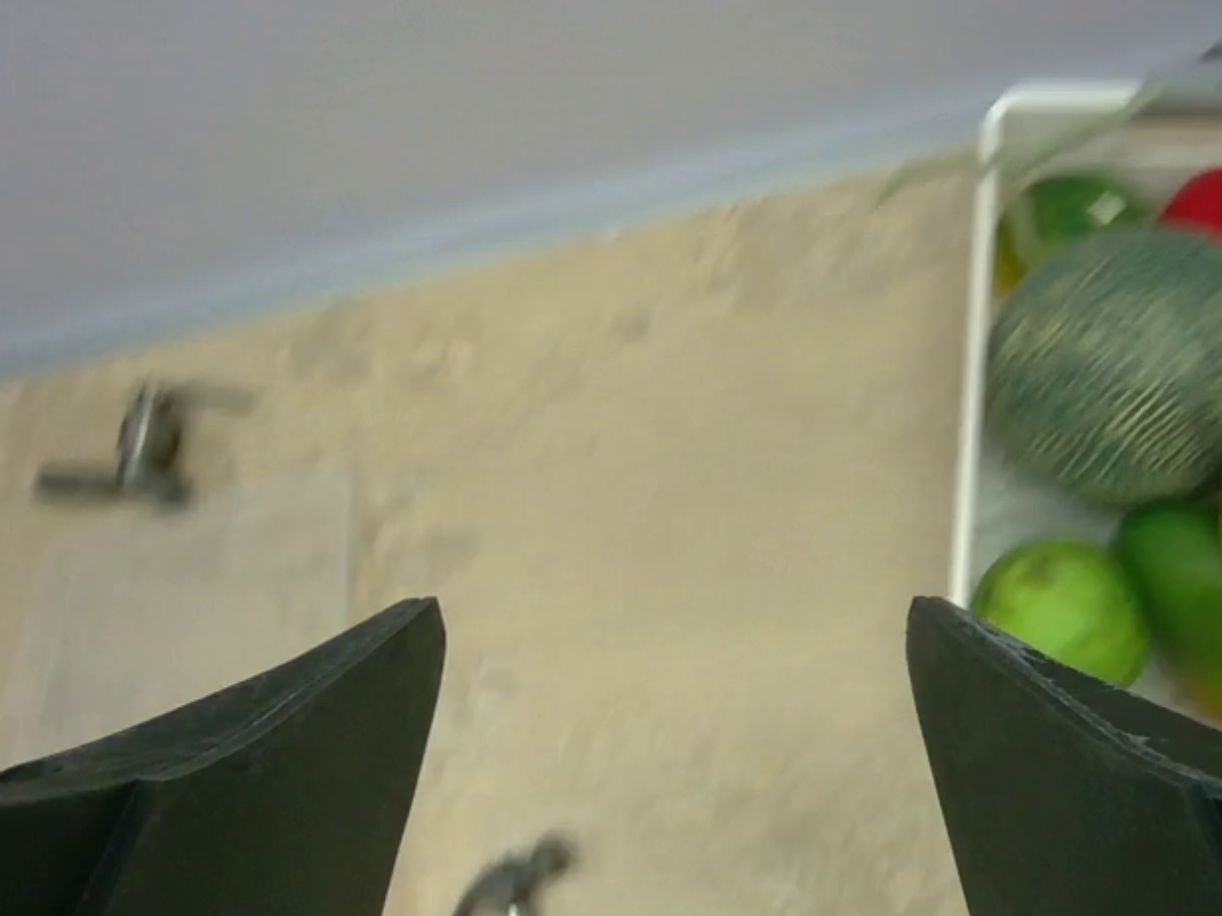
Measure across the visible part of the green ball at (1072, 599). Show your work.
Real size ~ 6.2 cm
Opposite edges: (998, 562), (1147, 637)
Size in pixels = sqrt((1147 - 998)**2 + (637 - 562)**2) = 167 px
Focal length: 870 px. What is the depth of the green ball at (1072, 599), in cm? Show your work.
Depth = focal length * real size / size in pixels = 870 * 6.2 / 167 = 32.3 cm
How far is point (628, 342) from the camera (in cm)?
49.9
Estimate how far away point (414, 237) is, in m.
0.552
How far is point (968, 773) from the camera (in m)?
0.119
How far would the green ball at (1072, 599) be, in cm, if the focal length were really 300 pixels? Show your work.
Depth = focal length * real size / size in pixels = 300 * 6.2 / 167 = 11.1 cm
